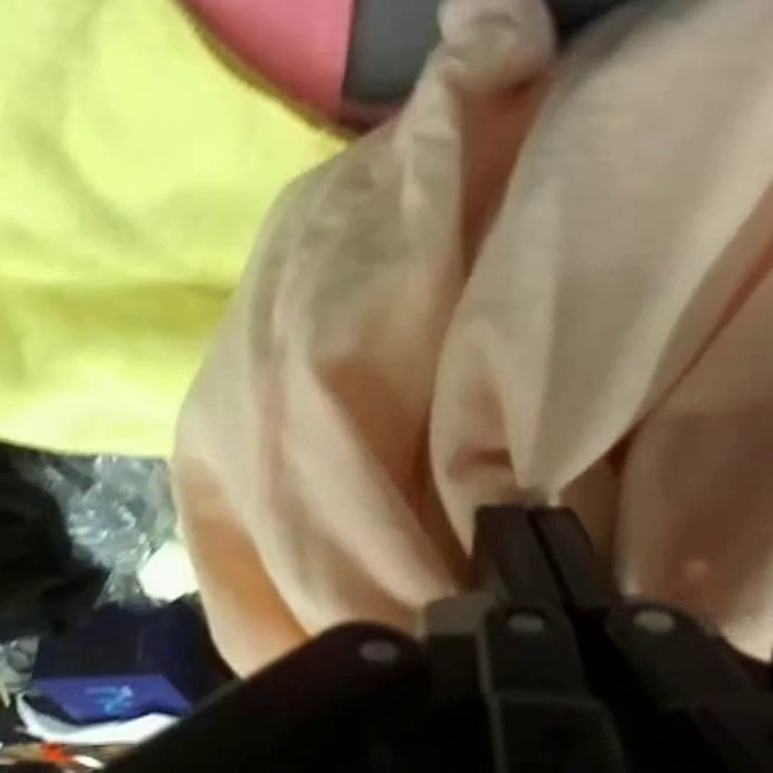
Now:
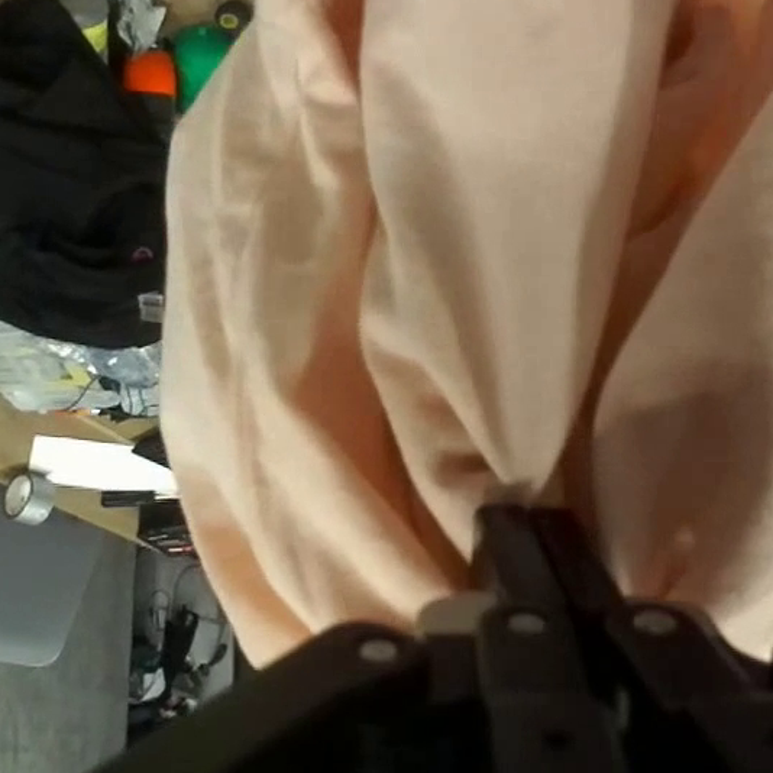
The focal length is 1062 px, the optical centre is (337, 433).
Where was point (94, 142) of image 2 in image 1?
out of view
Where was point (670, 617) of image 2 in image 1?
on the gripper
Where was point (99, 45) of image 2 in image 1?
out of view
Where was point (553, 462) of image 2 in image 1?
moved
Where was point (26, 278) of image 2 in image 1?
out of view
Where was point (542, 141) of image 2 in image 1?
out of view
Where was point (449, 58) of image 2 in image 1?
out of view
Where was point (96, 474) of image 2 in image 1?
out of view
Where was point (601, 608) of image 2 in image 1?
on the gripper
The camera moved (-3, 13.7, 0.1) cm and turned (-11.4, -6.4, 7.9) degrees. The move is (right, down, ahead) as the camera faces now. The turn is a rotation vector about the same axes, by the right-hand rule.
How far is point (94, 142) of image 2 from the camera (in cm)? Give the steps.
Match in image 1: out of view, so can't triangulate
Depth by eye ≈ 91.8 cm
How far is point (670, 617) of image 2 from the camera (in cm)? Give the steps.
Match in image 1: it moves with the camera, so can't triangulate
Depth by eye ≈ 12.8 cm
